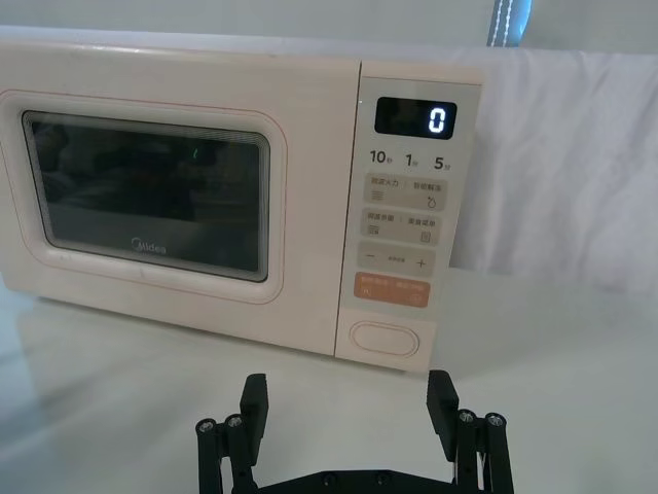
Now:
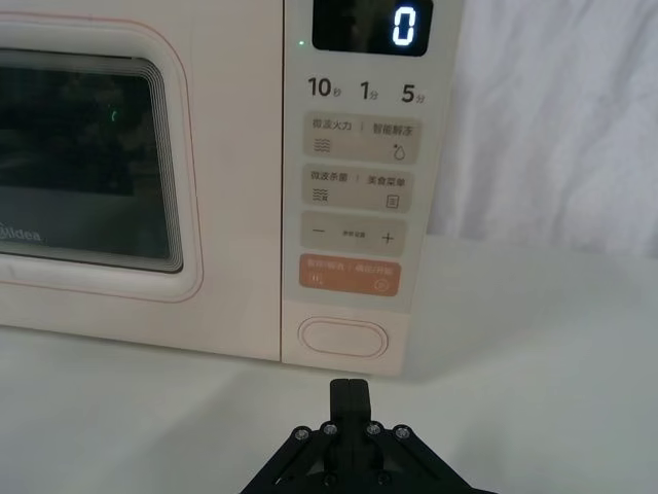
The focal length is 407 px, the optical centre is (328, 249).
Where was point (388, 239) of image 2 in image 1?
[421, 264]
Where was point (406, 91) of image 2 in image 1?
[437, 161]
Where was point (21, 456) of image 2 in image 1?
[150, 404]
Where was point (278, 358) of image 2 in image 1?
[332, 353]
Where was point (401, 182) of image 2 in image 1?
[432, 223]
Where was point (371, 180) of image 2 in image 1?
[411, 221]
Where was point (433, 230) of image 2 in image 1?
[463, 263]
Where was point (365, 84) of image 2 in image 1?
[409, 156]
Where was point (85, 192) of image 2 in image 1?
[204, 220]
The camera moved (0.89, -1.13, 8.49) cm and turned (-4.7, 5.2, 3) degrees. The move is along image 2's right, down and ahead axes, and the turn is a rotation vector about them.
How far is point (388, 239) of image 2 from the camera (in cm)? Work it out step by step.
Match in image 1: (421, 264)
Lens distortion: small
Without the rotation = (421, 264) rotated by (4.7, -5.2, -3) degrees = (383, 227)
Parallax in y = 227 - 239 = -12 px
Pixels from centre = 227 - 249 = -22 px
Depth = (focal length × move down - pixels from centre × move ahead) / parallax = (407 × (-1.13) - (-22) × 8.49) / (-12) = (-459.91 - (-186.78)) / (-12) = -273.13 / (-12) = 22.8 cm
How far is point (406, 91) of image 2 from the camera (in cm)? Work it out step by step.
Match in image 1: (437, 161)
Lens distortion: small
Without the rotation = (437, 161) rotated by (4.7, -5.2, -3) degrees = (395, 123)
Parallax in y = 123 - 91 = 32 px
Pixels from centre = 123 - 249 = -126 px
Depth = (focal length × move down - pixels from centre × move ahead) / parallax = (407 × (-1.13) - (-126) × 8.49) / 32 = (-459.91 - (-1069.74)) / 32 = 609.83 / 32 = 19.1 cm
